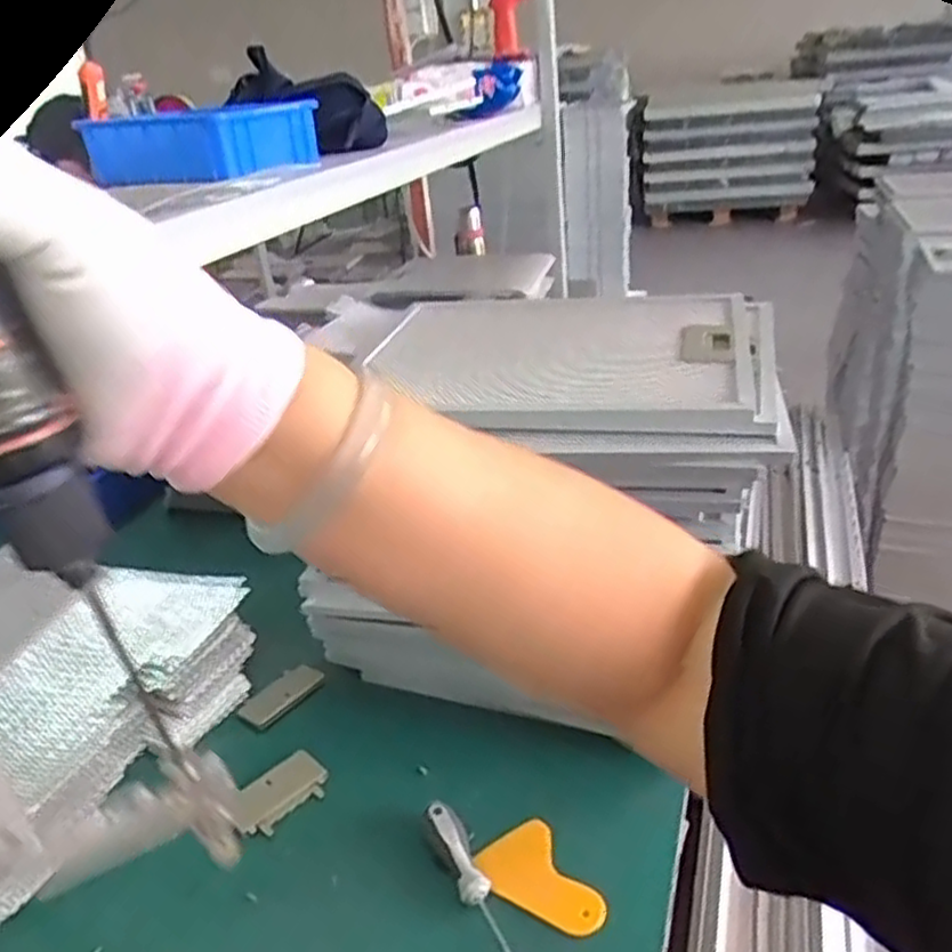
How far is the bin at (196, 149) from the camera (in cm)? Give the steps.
Edges: (88, 155), (316, 133)
Physical span ≈ 27.5 cm
Span in the image = sqrt((316 - 88)^2 + (155 - 133)^2) = 229 px
Focal length ≈ 790 px
Distance from the camera = focal length * physical span / span in the image = 790 * 27.5 / 229 = 94.9 cm
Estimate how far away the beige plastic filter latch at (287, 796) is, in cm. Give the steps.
Edges: (239, 828), (323, 765)
Physical span ≈ 9.2 cm
Span in the image = sqrt((323 - 239)^2 + (828 - 765)^2) = 105 px
Distance from the camera = focal length * physical span / span in the image = 790 * 9.2 / 105 = 69.2 cm
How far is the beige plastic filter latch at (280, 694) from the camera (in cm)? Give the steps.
Edges: (245, 723), (316, 668)
Physical span ≈ 9.2 cm
Span in the image = sqrt((316 - 245)^2 + (723 - 668)^2) = 90 px
Distance from the camera = focal length * physical span / span in the image = 790 * 9.2 / 90 = 80.8 cm
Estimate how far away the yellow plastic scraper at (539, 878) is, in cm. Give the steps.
Edges: (504, 833), (584, 937)
Physical span ≈ 10.0 cm
Span in the image = sqrt((584 - 504)^2 + (937 - 833)^2) = 131 px
Distance from the camera = focal length * physical span / span in the image = 790 * 10.0 / 131 = 60.3 cm
